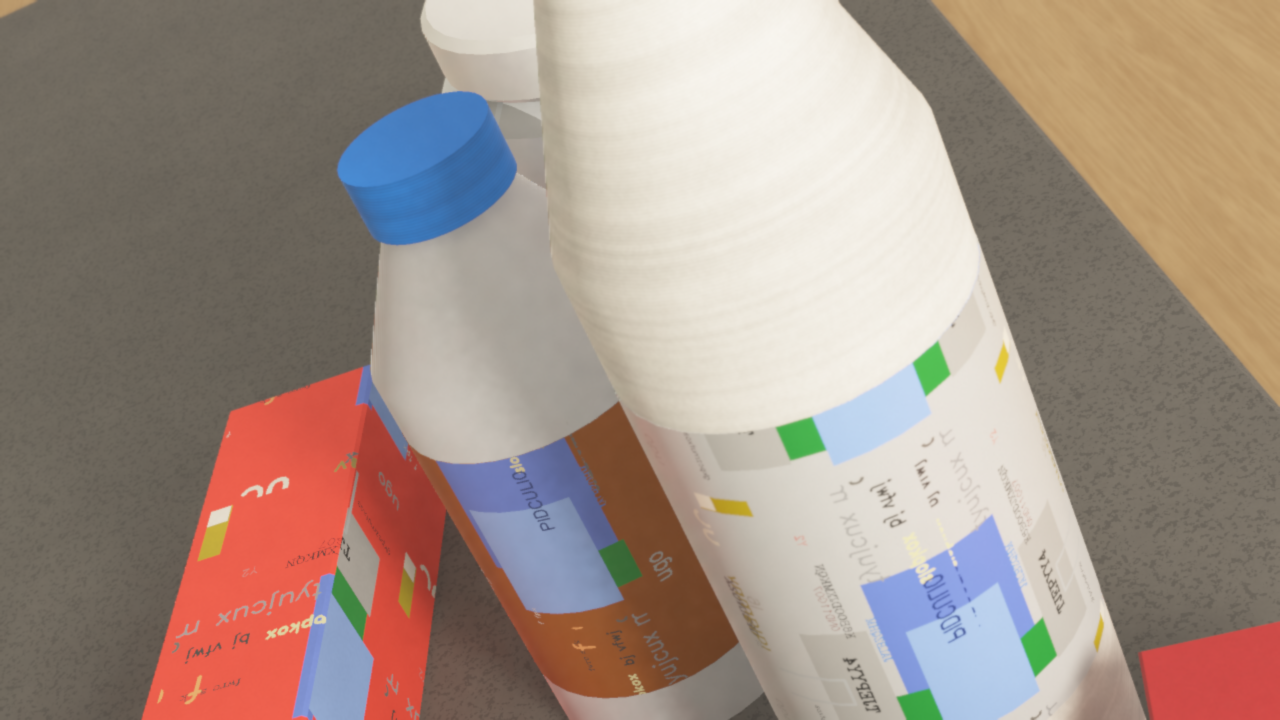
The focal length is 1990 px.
dist the bottle located at column 530, row 426 to the point at column 1228, row 153?
Approximately 138.9 centimeters
Check: the point at column 692, row 265 nearer than 50 centimeters to camera? Yes or no?
Yes
Let me know the depth of the point at column 997, row 303.
Approximately 30.1 centimeters
Can you tell how far the point at column 1228, row 153 is from the camera?
Approximately 164.3 centimeters
How far does the camera sit from the bottle located at column 530, row 426?
Approximately 36.2 centimeters
Depth to the point at column 456, row 254, please.
Approximately 35.7 centimeters
